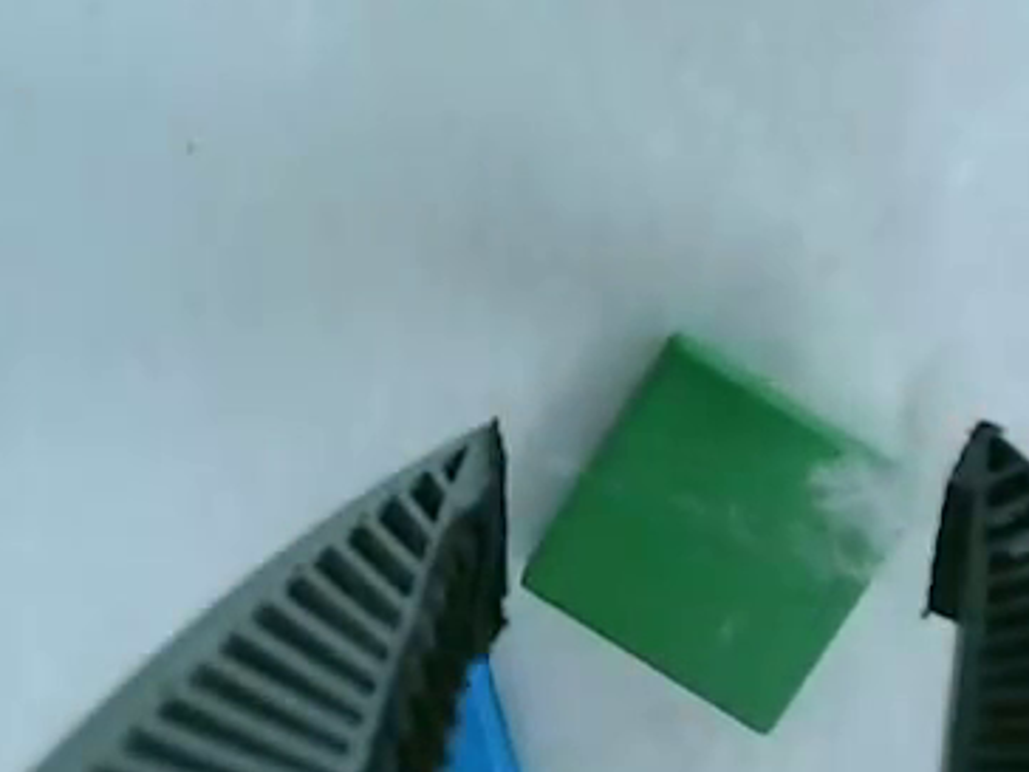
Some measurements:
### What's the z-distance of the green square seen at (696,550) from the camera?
15.1 centimetres.

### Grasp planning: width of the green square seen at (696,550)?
3.5 centimetres.

